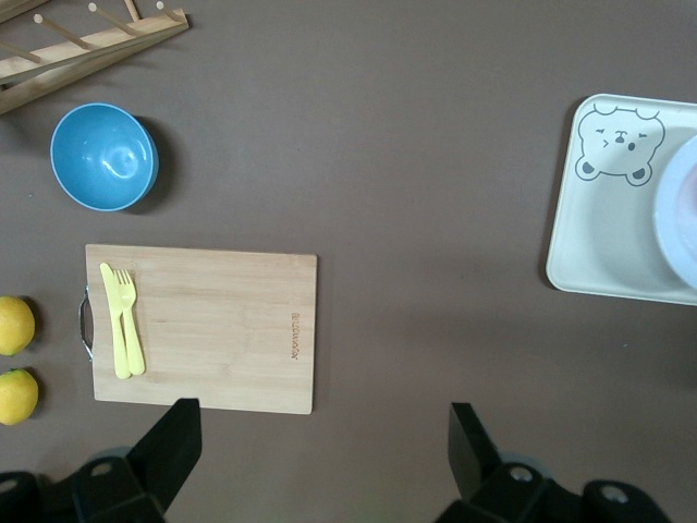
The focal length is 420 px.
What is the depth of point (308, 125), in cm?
57.0
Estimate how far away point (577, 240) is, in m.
0.582
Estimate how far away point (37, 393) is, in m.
0.633
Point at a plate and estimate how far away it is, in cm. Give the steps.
Pixel: (625, 138)
Endpoints: (620, 297), (641, 99)
Apparent size = √((641 − 620)² + (297 − 99)²) = 199 px
Real size ≈ 26.8 cm
Distance = focal length × real size / apparent size = 420 × 26.8 / 199 = 56.6 cm
